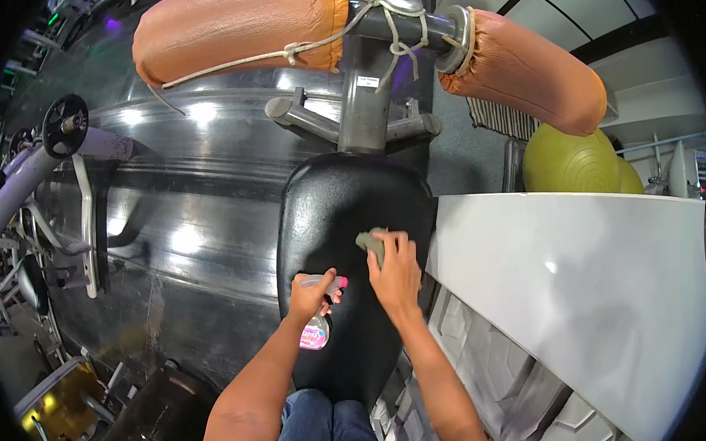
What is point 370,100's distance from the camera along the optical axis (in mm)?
450

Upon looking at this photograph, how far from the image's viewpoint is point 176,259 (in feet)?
3.02

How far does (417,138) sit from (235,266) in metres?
0.91

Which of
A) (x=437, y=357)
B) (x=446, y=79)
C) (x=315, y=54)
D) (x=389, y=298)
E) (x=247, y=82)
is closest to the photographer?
(x=315, y=54)

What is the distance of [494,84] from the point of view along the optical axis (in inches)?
7.80

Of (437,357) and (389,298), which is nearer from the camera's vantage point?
(437,357)

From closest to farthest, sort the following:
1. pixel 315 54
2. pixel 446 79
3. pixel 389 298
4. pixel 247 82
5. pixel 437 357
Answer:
1. pixel 315 54
2. pixel 446 79
3. pixel 437 357
4. pixel 389 298
5. pixel 247 82

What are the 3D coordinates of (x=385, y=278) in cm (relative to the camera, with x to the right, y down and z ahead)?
(5.3, 9.6, 39.6)

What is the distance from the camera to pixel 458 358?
0.45 metres

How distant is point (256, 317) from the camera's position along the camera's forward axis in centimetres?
99.7

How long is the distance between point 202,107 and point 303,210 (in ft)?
2.91

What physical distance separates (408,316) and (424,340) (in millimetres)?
48

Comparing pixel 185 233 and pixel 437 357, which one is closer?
pixel 437 357

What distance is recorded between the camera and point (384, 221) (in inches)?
18.83

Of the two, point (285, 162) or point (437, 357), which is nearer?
point (437, 357)

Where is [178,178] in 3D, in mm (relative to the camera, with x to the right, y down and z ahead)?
(-772, -197, 882)

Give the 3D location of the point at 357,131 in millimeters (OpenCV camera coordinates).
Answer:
(10, -180, 474)

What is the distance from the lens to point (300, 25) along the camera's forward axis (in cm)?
15.8

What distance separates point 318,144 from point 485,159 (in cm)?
74.9

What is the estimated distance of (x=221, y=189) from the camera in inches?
35.69

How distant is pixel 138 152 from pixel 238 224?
2.355ft

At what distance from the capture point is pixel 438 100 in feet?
3.13

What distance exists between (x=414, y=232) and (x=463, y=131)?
75.0cm
